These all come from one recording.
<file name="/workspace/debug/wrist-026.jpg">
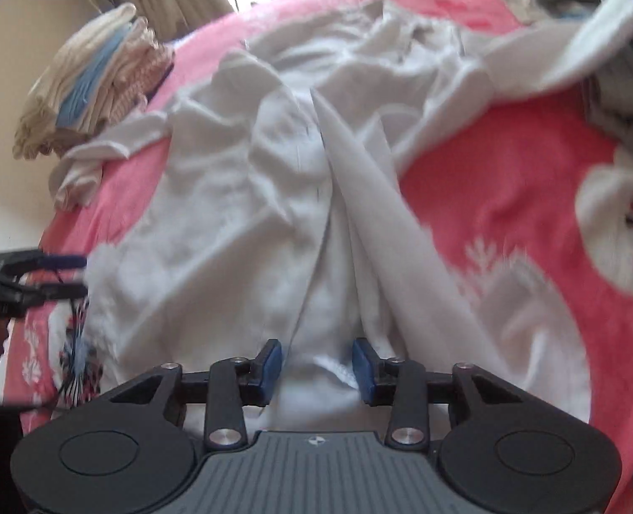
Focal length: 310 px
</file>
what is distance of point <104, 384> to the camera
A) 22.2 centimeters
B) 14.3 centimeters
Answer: A
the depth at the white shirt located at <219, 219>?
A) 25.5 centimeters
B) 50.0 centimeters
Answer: A
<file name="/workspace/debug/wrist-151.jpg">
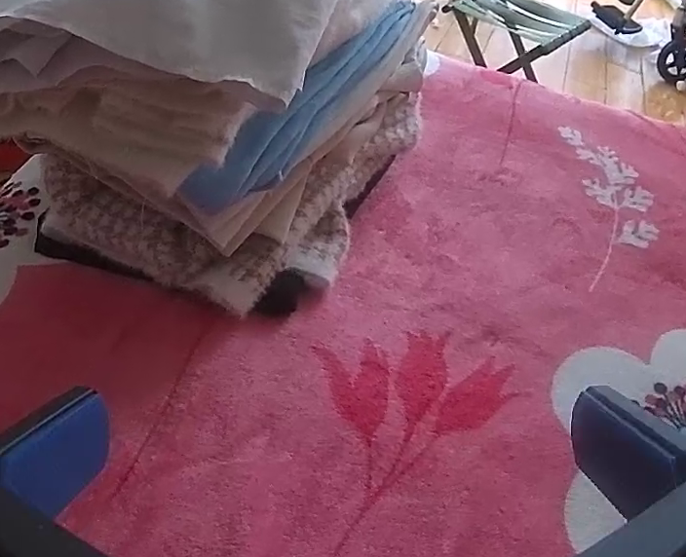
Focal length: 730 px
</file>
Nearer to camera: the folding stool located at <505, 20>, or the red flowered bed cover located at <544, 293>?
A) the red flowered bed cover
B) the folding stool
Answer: A
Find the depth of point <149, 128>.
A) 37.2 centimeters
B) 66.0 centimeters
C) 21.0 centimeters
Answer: A
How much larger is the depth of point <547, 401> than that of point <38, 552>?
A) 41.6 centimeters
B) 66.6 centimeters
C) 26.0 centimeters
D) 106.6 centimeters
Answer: A
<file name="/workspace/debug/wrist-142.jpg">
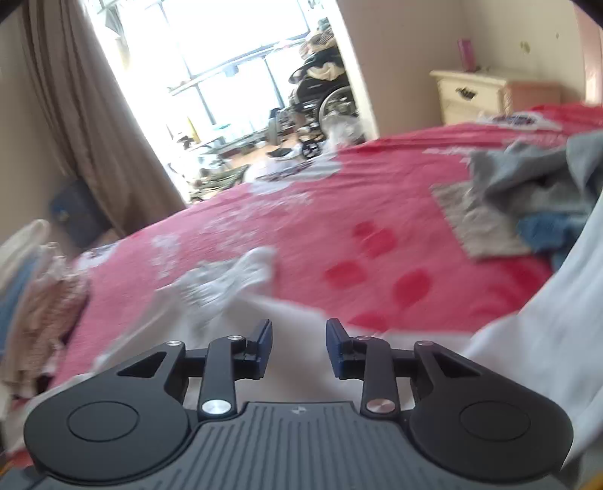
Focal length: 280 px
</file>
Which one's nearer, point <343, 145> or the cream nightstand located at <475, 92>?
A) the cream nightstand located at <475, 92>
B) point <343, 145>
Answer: A
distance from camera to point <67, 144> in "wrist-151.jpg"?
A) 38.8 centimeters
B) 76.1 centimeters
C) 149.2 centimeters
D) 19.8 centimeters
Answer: A
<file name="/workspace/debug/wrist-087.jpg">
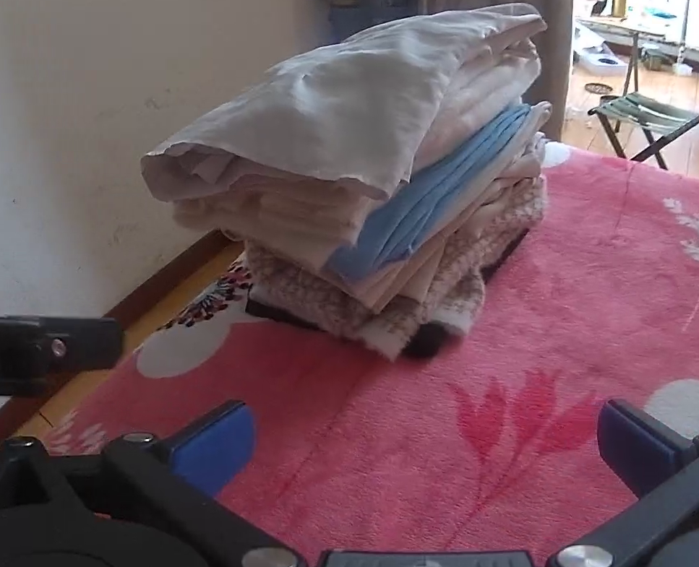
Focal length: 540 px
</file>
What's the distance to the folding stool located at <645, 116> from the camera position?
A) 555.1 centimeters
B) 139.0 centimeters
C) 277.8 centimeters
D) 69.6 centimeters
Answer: B
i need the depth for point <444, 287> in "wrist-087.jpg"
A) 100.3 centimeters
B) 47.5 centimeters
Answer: B
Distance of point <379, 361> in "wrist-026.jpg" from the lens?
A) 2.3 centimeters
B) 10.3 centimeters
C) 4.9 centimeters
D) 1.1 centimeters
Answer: B
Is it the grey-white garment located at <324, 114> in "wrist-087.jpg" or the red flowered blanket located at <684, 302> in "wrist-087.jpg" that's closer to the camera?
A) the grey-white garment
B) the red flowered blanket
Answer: A
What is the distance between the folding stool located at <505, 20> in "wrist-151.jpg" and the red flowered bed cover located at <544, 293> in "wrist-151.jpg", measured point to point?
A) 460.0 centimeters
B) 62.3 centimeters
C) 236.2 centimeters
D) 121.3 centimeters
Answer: D
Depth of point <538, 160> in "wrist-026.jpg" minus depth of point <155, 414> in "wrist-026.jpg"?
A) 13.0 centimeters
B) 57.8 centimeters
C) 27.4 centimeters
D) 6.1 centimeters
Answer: A
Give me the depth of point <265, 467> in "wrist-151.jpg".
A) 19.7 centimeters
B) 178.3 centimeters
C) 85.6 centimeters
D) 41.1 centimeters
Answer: D
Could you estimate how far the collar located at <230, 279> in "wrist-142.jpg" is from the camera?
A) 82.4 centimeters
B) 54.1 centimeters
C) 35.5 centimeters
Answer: C
